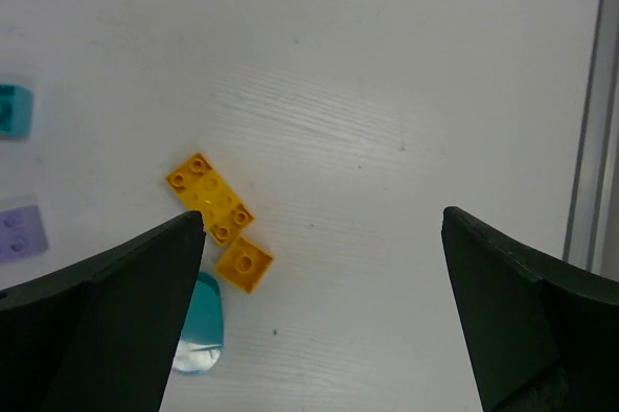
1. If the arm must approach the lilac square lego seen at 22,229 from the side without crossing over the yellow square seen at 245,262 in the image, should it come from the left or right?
left
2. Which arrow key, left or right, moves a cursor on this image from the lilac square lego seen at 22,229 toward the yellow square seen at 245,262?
right
